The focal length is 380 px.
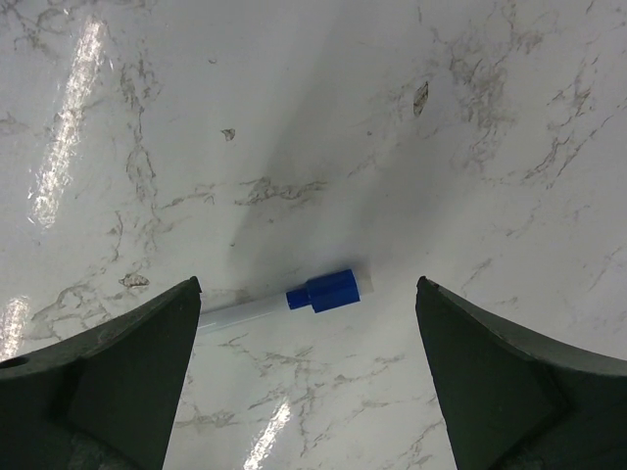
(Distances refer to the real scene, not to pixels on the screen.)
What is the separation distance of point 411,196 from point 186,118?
10.3 centimetres

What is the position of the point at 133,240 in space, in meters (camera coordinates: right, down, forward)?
(-0.079, 0.002, 0.170)

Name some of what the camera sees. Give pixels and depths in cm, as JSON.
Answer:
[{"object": "marble table", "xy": [442, 117], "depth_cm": 16.4}]

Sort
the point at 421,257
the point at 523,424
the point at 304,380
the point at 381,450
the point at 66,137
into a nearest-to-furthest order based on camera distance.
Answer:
the point at 523,424 < the point at 66,137 < the point at 421,257 < the point at 304,380 < the point at 381,450

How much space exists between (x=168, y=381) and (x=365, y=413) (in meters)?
0.150

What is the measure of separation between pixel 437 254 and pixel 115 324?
0.146 m

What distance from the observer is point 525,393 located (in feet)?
0.243

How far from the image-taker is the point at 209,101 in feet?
0.494

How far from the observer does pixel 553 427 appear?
6.6 centimetres

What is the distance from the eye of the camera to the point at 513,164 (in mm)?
176

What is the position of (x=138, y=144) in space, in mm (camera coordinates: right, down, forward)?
(-70, -37, 154)

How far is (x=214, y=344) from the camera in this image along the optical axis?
0.644ft

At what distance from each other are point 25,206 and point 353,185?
13.9 centimetres

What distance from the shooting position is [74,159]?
0.502 ft

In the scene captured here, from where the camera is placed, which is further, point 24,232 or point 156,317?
point 24,232

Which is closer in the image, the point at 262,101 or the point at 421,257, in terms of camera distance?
the point at 262,101

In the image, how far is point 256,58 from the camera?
0.481 ft

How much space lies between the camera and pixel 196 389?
8.13 inches
